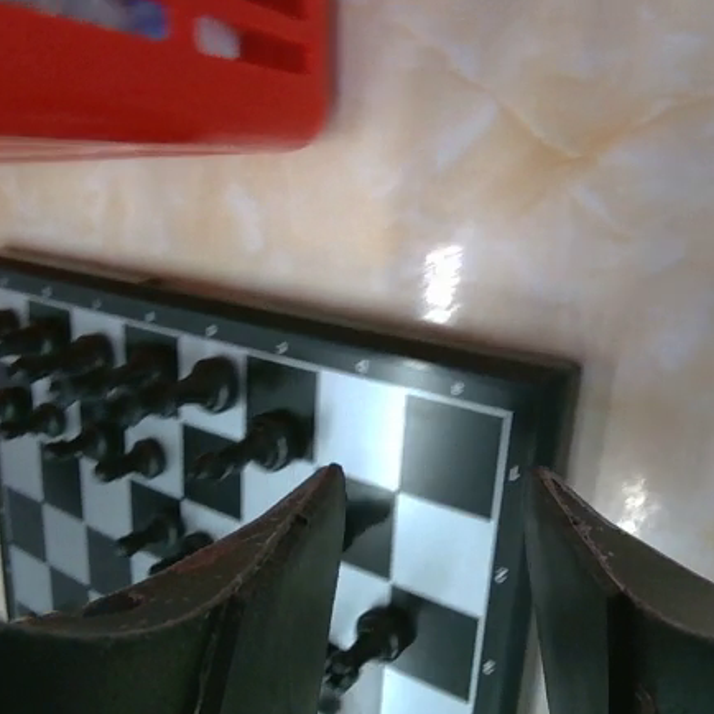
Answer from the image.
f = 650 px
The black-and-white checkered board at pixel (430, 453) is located 0.04 m from the end effector's fingertips.
